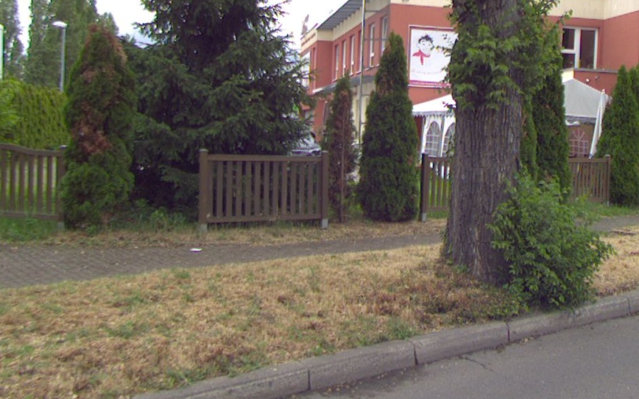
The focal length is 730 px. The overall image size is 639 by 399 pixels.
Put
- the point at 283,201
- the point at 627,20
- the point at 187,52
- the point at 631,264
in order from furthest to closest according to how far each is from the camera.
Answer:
the point at 627,20 > the point at 187,52 > the point at 283,201 > the point at 631,264

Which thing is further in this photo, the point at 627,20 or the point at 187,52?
the point at 627,20

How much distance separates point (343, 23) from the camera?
35.9m

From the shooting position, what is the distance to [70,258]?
8.31 metres

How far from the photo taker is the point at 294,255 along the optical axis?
7.86 m

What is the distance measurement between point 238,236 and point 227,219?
1.33 ft

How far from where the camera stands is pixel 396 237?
34.8 feet

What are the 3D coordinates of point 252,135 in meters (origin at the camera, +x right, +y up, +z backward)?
(-1.06, 1.00, -11.71)

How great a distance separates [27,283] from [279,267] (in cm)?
231

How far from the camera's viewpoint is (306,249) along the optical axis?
9.16m

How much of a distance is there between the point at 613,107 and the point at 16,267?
12945mm

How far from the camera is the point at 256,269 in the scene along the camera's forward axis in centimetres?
700

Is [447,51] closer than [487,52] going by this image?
No

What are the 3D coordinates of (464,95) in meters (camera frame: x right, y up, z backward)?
(1.31, 0.90, -6.45)

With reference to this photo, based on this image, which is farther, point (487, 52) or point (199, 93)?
point (199, 93)

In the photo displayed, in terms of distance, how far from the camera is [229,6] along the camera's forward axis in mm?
12037

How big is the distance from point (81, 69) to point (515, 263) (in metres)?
6.20

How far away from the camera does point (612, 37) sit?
27.4 m

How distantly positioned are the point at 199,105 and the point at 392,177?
320 cm

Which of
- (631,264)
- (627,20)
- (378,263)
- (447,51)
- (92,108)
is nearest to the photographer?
(447,51)

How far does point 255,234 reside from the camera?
10135 mm

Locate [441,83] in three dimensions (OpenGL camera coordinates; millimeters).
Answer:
(1072, 974, -6293)

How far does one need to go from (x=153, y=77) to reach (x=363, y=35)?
2240 centimetres
